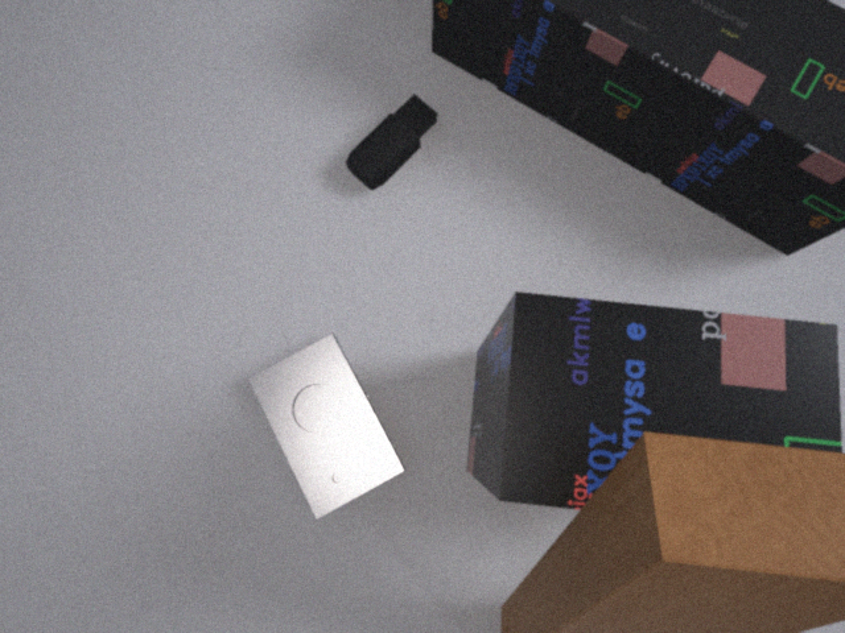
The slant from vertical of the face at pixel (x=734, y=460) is 65°.
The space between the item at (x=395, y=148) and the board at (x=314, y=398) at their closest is 8.4 cm.
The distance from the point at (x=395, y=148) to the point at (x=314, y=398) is 14.1 cm.
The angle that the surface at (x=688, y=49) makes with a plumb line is 90°.
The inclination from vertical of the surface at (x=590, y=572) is 0°.
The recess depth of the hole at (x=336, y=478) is 0.4 cm.
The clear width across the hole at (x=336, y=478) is 0.5 cm.
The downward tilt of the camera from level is 79°.
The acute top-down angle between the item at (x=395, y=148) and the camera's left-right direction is 47°.
